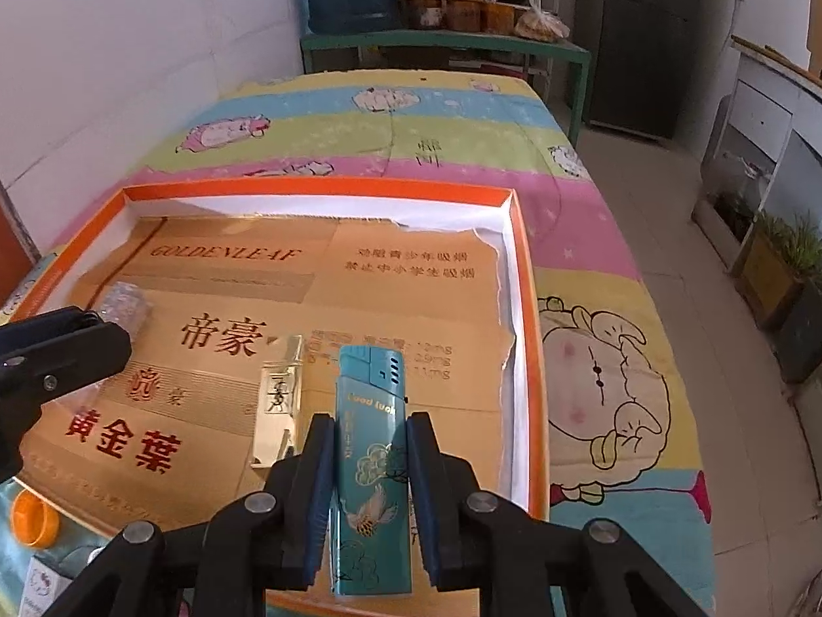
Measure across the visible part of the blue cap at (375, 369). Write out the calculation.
Physical size ≈ 2.2 cm
Opposite edges: (339, 363), (404, 375)
Size in the image = √((404 − 339)² + (375 − 363)²) = 66 px
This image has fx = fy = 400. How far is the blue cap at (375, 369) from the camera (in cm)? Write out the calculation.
Depth = focal length × physical size / size in the image = 400 × 2.2 / 66 = 13.3 cm
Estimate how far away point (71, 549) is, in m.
0.12
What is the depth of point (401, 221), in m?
0.26
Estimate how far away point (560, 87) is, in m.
1.88
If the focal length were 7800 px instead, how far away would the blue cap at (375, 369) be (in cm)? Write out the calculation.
Depth = focal length × physical size / size in the image = 7800 × 2.2 / 66 = 260.0 cm
